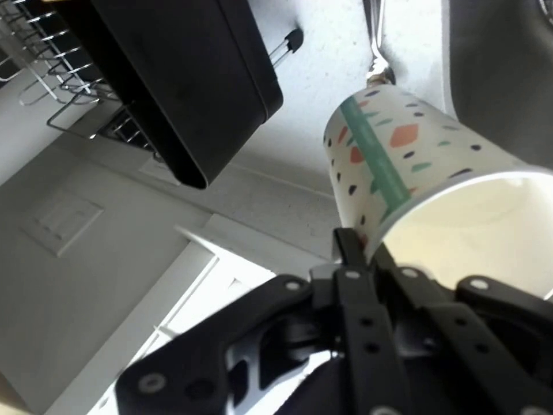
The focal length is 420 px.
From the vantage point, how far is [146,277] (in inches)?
27.07

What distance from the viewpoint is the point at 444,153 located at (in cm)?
14.4

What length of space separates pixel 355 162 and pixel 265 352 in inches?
3.48

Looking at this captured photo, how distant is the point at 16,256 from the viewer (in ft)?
2.679

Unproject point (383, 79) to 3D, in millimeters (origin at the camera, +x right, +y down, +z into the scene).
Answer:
(102, -123, 404)

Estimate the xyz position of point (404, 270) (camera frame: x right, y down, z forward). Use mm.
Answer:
(39, 19, 130)

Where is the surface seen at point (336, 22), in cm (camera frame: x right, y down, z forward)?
(5.9, -18.1, 41.4)

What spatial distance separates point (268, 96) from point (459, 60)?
0.181 metres

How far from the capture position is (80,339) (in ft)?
2.132

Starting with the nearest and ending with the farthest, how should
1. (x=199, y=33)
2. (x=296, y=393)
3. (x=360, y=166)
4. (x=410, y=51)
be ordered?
1. (x=296, y=393)
2. (x=360, y=166)
3. (x=199, y=33)
4. (x=410, y=51)

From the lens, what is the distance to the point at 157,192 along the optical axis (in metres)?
0.806

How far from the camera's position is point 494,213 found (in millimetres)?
188

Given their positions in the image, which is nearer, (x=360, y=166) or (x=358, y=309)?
(x=358, y=309)

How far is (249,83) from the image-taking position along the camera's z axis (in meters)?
0.406

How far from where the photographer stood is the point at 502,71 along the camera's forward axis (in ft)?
1.449

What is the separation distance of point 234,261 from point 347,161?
505 mm

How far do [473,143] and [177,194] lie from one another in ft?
2.253

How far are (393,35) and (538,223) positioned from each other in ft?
0.903

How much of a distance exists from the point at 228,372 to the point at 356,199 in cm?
9.1

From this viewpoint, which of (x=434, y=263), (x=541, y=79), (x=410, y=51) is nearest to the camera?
(x=434, y=263)

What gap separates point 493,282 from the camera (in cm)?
12.0

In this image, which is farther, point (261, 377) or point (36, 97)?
point (36, 97)

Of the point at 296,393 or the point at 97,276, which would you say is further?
the point at 97,276
